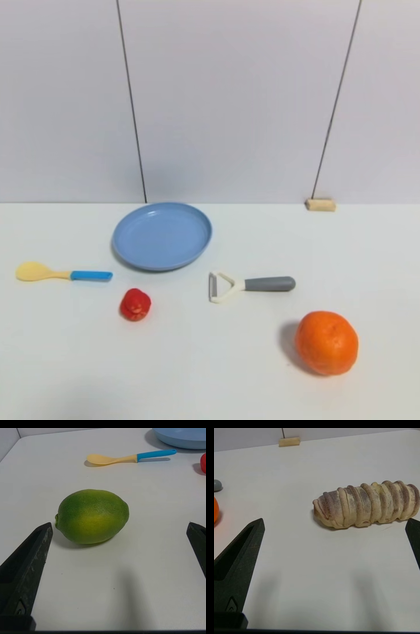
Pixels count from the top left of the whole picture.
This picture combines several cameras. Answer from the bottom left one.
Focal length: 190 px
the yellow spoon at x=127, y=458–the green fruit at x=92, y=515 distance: 234 mm.
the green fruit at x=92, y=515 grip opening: 84 mm.
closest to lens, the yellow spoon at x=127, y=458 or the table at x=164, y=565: The table.
